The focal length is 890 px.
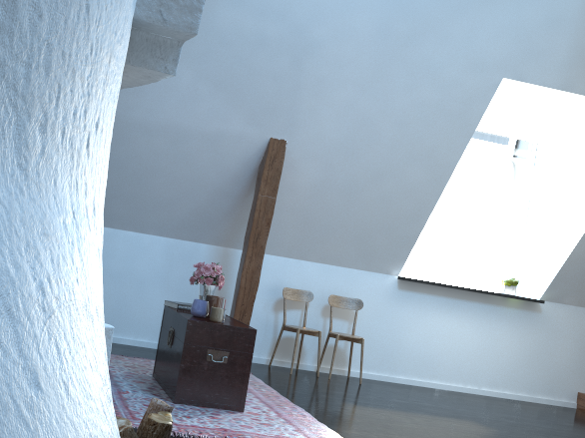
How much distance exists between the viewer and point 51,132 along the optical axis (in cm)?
154

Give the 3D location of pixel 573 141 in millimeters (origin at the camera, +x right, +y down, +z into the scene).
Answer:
(2614, -733, 8474)

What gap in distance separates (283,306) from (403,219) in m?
1.31

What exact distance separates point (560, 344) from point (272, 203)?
133 inches

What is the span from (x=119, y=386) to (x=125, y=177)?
226 centimetres

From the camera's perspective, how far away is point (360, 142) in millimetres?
7167

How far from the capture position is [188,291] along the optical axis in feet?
25.1

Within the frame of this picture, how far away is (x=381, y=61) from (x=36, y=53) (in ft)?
17.8

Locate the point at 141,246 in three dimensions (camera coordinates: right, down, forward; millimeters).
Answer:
(-1293, 240, 7519)

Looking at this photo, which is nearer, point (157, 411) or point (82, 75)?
point (82, 75)

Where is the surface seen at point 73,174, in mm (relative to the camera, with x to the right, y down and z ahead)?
(-414, -85, 1648)

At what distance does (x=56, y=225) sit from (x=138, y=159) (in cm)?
558

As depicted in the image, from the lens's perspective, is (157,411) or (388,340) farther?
(388,340)

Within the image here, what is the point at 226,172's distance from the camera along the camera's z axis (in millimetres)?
7203

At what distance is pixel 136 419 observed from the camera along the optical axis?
4499mm

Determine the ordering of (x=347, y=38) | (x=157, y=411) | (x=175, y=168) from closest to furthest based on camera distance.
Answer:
(x=157, y=411) → (x=347, y=38) → (x=175, y=168)

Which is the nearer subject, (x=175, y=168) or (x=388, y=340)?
(x=175, y=168)

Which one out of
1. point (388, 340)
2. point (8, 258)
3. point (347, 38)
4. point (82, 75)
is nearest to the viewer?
point (8, 258)

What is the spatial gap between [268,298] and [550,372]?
2.85m

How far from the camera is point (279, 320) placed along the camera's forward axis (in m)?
7.87

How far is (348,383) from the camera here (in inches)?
296

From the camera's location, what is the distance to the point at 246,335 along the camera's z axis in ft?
17.3

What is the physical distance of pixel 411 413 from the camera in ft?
21.2
